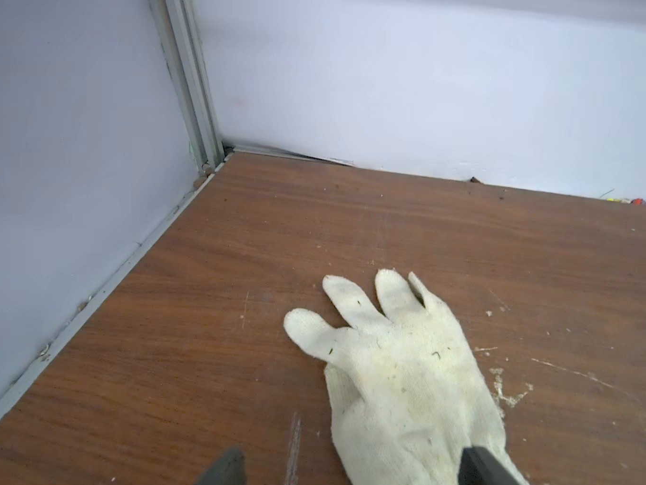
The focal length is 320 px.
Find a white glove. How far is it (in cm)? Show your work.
Position in the image: (403, 387)
Edge pixels: (337, 454), (485, 381)
Apparent size = √((485 − 337)² + (454 − 381)²) = 165 px
Physical size ≈ 10.6 cm
Depth = focal length × physical size / apparent size = 320 × 10.6 / 165 = 20.6 cm
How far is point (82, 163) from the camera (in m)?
0.286
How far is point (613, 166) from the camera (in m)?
0.396
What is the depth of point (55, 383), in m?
0.211
